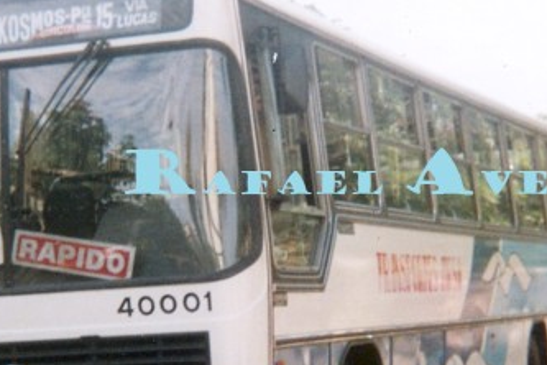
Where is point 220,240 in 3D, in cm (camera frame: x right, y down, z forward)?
(-27, 30, 821)

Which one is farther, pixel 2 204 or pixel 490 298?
pixel 490 298

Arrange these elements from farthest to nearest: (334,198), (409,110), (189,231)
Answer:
(409,110) > (334,198) > (189,231)

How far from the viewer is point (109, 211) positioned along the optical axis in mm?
8307

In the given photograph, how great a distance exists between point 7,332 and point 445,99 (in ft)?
18.8

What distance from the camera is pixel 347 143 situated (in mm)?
10282

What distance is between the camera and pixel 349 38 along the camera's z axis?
35.3 ft

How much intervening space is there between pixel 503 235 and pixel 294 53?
20.1ft

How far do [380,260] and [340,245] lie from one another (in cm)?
86

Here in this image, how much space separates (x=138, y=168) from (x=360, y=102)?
111 inches

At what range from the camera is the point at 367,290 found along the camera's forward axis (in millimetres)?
10361

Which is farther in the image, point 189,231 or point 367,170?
point 367,170

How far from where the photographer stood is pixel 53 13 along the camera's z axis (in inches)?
337

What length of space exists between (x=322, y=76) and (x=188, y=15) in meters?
1.87

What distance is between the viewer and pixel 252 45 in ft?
28.6

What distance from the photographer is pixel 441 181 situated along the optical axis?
12.5 m

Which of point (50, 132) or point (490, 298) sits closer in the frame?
point (50, 132)

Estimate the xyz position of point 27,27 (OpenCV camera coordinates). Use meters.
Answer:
(-1.35, -0.85, 8.57)

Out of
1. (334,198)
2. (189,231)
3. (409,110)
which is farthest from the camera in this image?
(409,110)

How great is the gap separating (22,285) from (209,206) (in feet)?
3.58

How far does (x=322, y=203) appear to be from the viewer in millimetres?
9585

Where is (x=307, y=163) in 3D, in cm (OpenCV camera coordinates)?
(21, -11, 944)

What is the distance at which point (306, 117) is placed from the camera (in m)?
9.52
